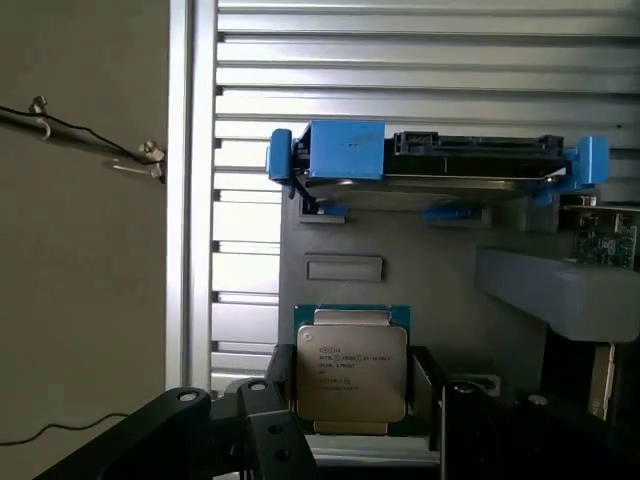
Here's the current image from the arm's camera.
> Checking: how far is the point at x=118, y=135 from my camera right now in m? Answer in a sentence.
In camera coordinates, the point at x=118, y=135 has a depth of 1.120 m.
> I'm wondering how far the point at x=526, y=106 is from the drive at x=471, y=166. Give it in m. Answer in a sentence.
A straight line from the drive at x=471, y=166 to the point at x=526, y=106 would be 0.193 m long.
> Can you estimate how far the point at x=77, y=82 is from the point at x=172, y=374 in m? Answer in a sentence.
The point at x=172, y=374 and the point at x=77, y=82 sit about 1.155 m from each other.
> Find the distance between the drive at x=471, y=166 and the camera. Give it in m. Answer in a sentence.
By my estimate, the drive at x=471, y=166 is 0.138 m from the camera.
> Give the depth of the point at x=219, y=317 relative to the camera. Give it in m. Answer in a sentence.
The point at x=219, y=317 appears at a camera distance of 0.303 m.
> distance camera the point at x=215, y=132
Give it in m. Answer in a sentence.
The point at x=215, y=132 sits 0.297 m from the camera.
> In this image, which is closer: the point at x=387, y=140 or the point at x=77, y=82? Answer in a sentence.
Comparing the point at x=387, y=140 with the point at x=77, y=82, the nearer to the camera is the point at x=387, y=140.
